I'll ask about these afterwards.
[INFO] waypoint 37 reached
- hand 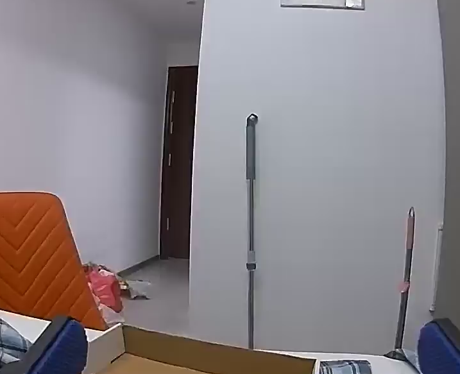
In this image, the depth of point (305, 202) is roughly 1.43 m.
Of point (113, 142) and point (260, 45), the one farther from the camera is point (113, 142).
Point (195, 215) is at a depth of 1.52 m.
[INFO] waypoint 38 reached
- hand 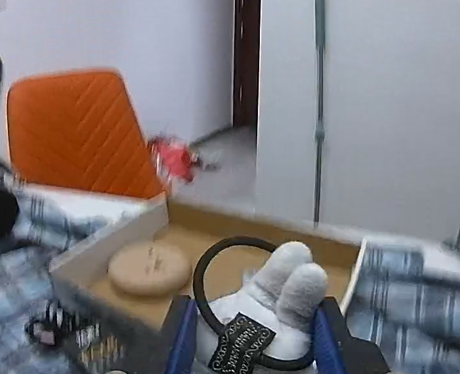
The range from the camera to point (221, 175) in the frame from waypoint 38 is 3.05 m.
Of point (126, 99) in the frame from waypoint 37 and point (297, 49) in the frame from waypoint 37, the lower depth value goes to point (297, 49) in the frame from waypoint 37.
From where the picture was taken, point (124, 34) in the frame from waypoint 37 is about 3.35 m away.
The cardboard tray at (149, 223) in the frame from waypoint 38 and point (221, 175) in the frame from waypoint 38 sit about 2.61 m from each other.
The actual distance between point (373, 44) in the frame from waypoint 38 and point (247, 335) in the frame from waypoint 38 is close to 1.34 m.
